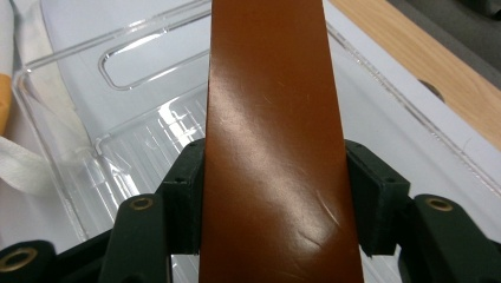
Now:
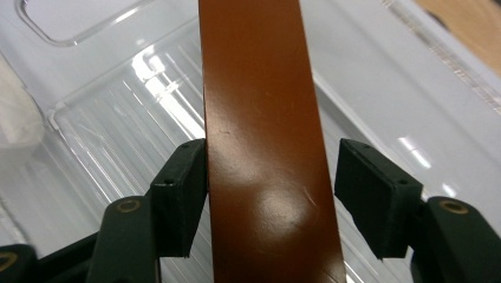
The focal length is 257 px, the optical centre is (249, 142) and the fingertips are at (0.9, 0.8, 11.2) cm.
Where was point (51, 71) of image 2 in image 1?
[104, 108]
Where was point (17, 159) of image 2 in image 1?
[64, 177]
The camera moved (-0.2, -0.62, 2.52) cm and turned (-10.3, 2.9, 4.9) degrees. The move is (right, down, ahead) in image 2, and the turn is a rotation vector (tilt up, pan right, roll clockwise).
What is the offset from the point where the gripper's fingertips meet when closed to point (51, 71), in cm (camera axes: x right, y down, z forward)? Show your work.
Match in image 1: (104, 108)
Lens distortion: small
Corrected for the turn = (104, 108) rotated by (10.3, -2.9, -4.9) degrees = (76, 72)
Disparity in x = 76 - 51 = 25 px
Pixels from centre = 76 - 249 = -173 px
Depth = (focal length * move right - pixels from centre * move ahead) / disparity = (257 * (-0.2) - (-173) * 2.52) / 25 = (-51.4 - (-435.96)) / 25 = 384.56 / 25 = 15.4 cm
Right of the camera = (x - centre x) * depth / focal length = (51 - 249) * 15.4 / 257 = -11.9 cm
Down from the camera = (y - centre y) * depth / focal length = (71 - 142) * 15.4 / 257 = -4.3 cm
From the fingertips = (right, down, depth) - fingertips = (-11.9, -4.3, 15.4) - (0.9, 0.8, 11.2) = (-12.8, -5.1, 4.2) cm
Between the fingers? no
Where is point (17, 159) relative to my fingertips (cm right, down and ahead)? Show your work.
Match in image 1: (64, 177)
Lens distortion: small
Corrected for the turn = (64, 177) rotated by (10.3, -2.9, -4.9) degrees = (48, 148)
Disparity in x = 48 - 17 = 31 px
Pixels from centre = 48 - 249 = -201 px
Depth = (focal length * move right - pixels from centre * move ahead) / disparity = (257 * (-0.2) - (-201) * 2.52) / 31 = (-51.4 - (-506.52)) / 31 = 455.12 / 31 = 14.7 cm
Right of the camera = (x - centre x) * depth / focal length = (17 - 249) * 14.7 / 257 = -13.3 cm
Down from the camera = (y - centre y) * depth / focal length = (159 - 142) * 14.7 / 257 = 1.0 cm
From the fingertips = (right, down, depth) - fingertips = (-13.3, 1.0, 14.7) - (0.9, 0.8, 11.2) = (-14.2, 0.2, 3.5) cm
Between the fingers? no
